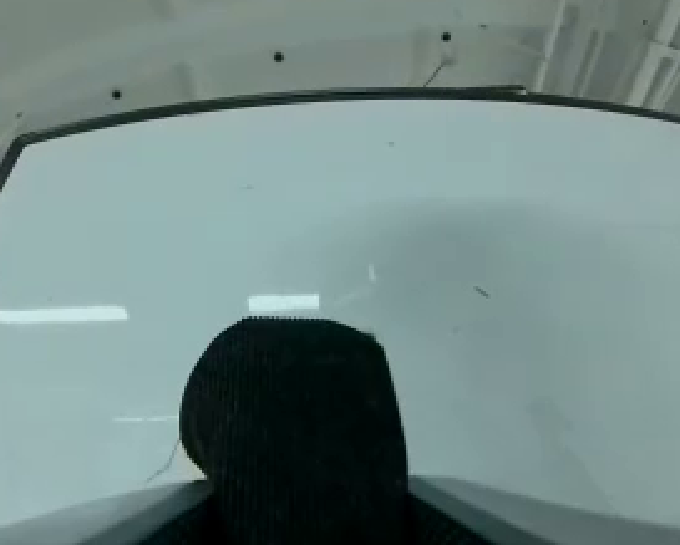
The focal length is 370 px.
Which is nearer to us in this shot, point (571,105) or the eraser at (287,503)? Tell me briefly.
The closer one is the eraser at (287,503).
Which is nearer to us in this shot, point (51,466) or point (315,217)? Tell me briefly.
The closer one is point (51,466).
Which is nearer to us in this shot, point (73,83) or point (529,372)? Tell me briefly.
The closer one is point (529,372).
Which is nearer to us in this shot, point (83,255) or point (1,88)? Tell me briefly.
The closer one is point (83,255).
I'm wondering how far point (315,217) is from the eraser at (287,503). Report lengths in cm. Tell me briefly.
Just about 22.0 cm.
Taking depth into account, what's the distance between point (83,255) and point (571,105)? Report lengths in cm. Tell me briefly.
Around 55.9 cm.
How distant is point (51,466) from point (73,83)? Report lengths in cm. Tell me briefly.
My estimate is 275.4 cm.
